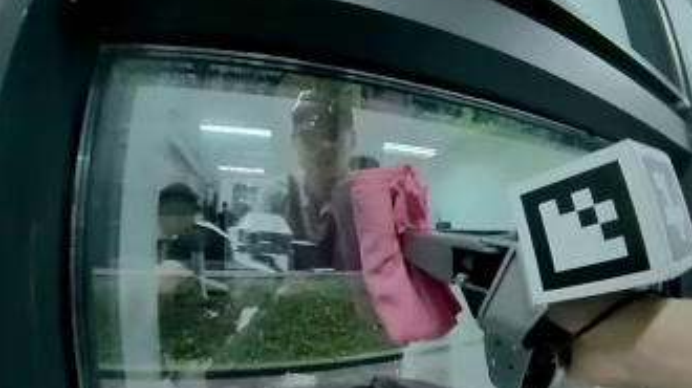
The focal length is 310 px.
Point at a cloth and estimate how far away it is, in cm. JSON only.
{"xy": [391, 273], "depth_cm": 25.5}
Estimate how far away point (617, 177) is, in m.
0.120
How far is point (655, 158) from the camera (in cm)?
11.8
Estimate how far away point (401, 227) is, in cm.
26.1
